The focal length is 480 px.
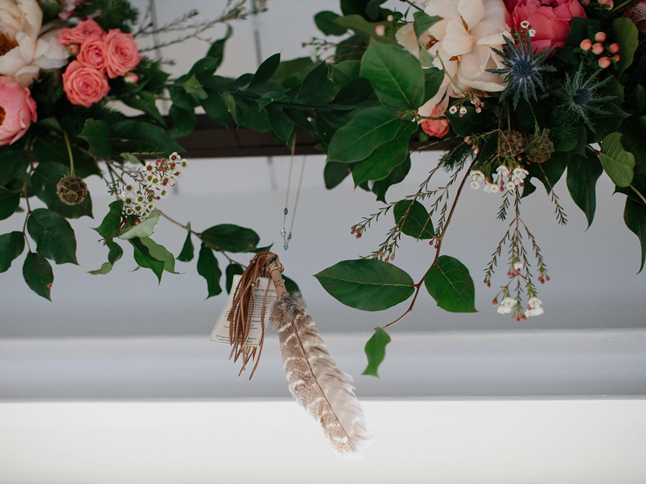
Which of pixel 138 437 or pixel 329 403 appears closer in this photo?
pixel 329 403

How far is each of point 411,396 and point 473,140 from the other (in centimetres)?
43

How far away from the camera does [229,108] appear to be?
71cm

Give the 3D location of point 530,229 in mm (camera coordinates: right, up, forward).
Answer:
(402, 24, 947)

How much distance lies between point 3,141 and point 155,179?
269 mm

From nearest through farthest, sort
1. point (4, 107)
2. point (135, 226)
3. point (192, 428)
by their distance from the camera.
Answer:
point (135, 226) < point (4, 107) < point (192, 428)

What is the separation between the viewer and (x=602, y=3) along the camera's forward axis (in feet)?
1.96

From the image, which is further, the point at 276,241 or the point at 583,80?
the point at 276,241

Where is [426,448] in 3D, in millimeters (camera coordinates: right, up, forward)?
(176, -351, 826)

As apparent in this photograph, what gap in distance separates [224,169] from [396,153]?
22.5 inches

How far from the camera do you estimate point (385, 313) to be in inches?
35.9

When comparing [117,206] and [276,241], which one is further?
[276,241]

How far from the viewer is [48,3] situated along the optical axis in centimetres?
73

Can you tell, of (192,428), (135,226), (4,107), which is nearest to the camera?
(135,226)

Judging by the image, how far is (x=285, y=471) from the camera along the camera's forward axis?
853 mm

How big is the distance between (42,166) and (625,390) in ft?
3.23

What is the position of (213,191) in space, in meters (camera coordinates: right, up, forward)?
(-0.24, 0.11, 1.03)

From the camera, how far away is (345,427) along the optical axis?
53 cm

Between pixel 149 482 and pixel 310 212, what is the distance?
0.59 metres

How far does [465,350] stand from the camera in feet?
2.65

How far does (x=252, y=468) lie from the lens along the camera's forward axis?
2.80 ft

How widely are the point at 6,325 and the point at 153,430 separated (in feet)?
1.30

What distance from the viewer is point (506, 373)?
31.4 inches
